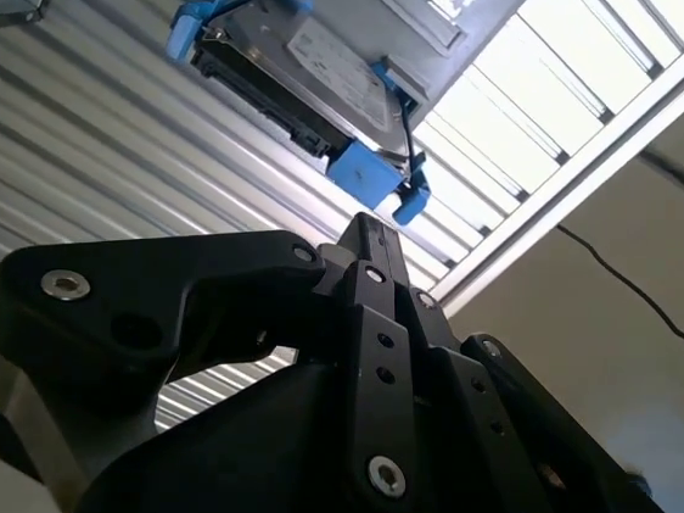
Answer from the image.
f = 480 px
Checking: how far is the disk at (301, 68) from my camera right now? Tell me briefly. I'd say 20.1 cm.
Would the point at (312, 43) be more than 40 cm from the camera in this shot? nope
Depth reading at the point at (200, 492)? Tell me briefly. Looks like 5.8 cm.
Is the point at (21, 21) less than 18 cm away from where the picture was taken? nope
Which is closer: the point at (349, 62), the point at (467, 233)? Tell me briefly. Closer: the point at (349, 62)
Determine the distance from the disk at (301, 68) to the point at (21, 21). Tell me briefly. The distance is about 20.8 cm.
